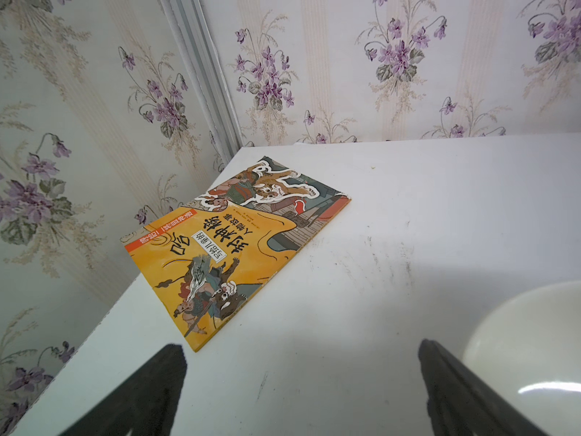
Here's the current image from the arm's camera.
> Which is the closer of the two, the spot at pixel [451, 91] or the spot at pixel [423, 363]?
the spot at pixel [423, 363]
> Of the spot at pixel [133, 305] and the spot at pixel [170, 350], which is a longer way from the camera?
the spot at pixel [133, 305]
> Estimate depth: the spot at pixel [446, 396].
0.077 m
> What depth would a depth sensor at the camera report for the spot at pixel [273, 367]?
0.191 m
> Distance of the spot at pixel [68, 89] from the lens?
0.276 m
